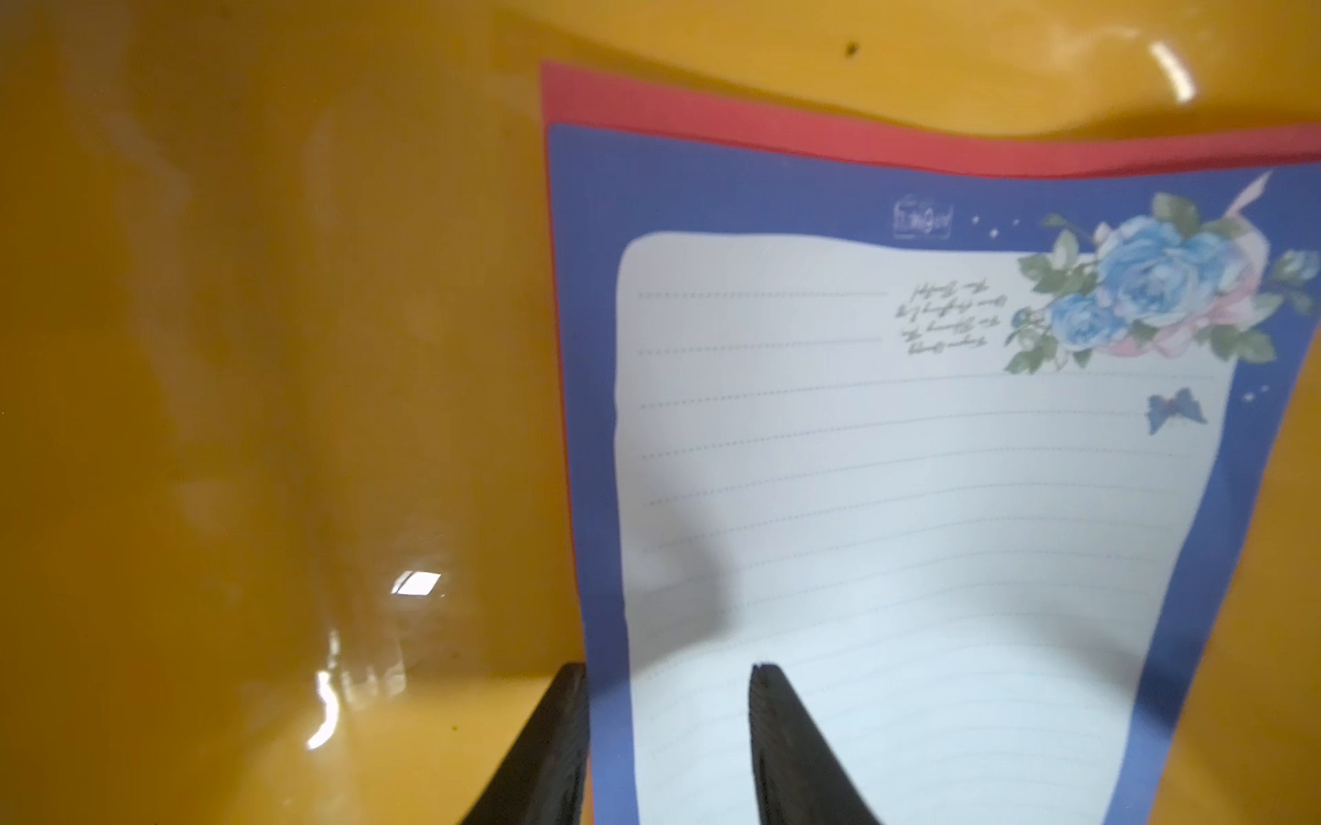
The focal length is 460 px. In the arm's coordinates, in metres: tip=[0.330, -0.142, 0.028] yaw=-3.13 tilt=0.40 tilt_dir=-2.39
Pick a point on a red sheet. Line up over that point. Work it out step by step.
Red sheet: pixel (714, 121)
Going straight down, the gripper lands at: (647, 633)
Offset right in the image ≈ 0.009 m
Offset up in the image ≈ 0.099 m
Image right, in the arm's axes = (cos(yaw), sin(yaw)) = (cos(-3.13), sin(-3.13)) = (-1.000, -0.012)
Image up, in the arm's axes = (-sin(yaw), cos(yaw)) = (0.012, -1.000)
Move = offset right × image right + offset up × image up = 0.009 × (-1.000, -0.012) + 0.099 × (0.012, -1.000) = (-0.008, -0.099) m
Goal = tip + move = (0.330, -0.142) + (-0.008, -0.099) = (0.322, -0.241) m
Length of the move = √((-0.008)² + (-0.099)²) = 0.099 m
Lined up before the move (within 0.02 m)? 0.099 ≥ 0.02, so no
